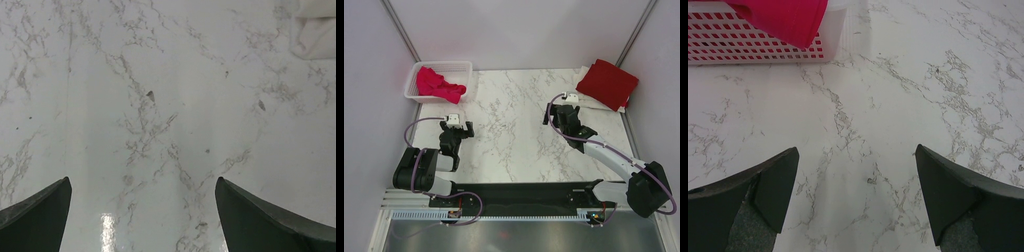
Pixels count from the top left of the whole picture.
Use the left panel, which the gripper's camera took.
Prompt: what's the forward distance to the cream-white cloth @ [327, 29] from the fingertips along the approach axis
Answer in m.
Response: 0.19

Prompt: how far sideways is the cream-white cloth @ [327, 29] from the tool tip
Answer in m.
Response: right: 0.19

